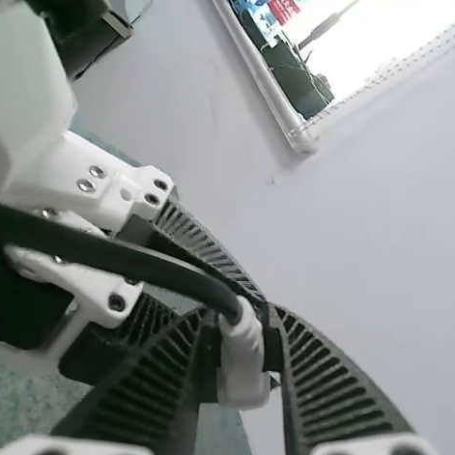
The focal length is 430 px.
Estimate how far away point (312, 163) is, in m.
0.665
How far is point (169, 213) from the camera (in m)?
0.171
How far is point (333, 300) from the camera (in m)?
0.576
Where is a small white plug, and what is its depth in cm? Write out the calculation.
Pixel: (234, 362)
Edge pixels: (220, 353), (264, 353)
Span in the image = 264 - 220 = 44 px
Actual span ≈ 1.1 cm
Distance = focal length * actual span / span in the image = 430 * 1.1 / 44 = 10.8 cm
